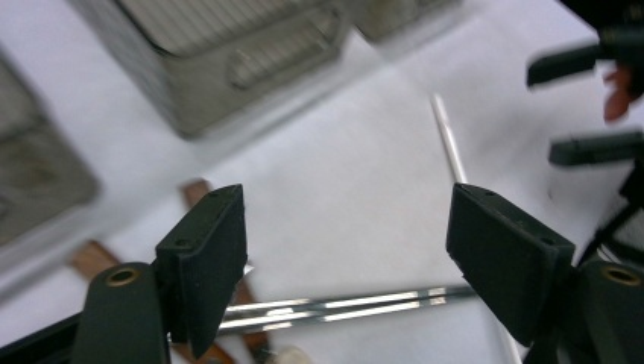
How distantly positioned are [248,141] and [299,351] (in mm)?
133

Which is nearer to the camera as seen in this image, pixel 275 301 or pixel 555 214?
pixel 275 301

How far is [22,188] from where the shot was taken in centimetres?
13.8

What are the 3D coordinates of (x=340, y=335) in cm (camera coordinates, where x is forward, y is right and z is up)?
(18.8, 1.1, -8.8)

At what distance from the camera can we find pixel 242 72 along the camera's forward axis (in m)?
0.19

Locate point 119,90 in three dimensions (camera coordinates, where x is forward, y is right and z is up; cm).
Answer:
(21.3, -13.2, 6.0)

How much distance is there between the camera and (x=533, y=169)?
281 mm

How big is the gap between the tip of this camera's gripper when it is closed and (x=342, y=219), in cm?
10.5

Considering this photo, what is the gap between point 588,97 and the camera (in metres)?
0.34

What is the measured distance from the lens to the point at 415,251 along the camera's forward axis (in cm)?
22.1

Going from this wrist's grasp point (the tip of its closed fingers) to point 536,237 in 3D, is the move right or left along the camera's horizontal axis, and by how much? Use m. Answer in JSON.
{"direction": "right", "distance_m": 0.036}

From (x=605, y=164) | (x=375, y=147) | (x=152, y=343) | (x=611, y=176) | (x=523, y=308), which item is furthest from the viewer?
(x=611, y=176)

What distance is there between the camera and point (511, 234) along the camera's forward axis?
74 mm

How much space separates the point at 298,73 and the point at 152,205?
133 millimetres

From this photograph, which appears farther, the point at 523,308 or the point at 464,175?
the point at 464,175

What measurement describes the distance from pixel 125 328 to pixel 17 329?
15.6cm

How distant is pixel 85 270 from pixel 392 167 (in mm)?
196

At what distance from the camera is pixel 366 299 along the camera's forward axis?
0.656 feet

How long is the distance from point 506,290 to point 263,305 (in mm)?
137

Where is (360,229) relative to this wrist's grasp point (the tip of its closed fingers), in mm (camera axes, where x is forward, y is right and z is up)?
(104, 16, -24)

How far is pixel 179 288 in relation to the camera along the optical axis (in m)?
0.07

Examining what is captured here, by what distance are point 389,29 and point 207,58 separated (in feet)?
0.60

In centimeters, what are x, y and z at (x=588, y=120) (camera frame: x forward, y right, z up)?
(32.8, 26.7, 6.2)

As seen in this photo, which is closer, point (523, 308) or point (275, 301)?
point (523, 308)

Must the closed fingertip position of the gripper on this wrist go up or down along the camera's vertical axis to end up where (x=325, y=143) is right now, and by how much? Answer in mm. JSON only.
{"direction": "up", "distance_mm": 36}

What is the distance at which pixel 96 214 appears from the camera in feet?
0.59

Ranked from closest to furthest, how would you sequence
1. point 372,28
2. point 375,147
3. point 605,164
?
point 605,164 < point 375,147 < point 372,28
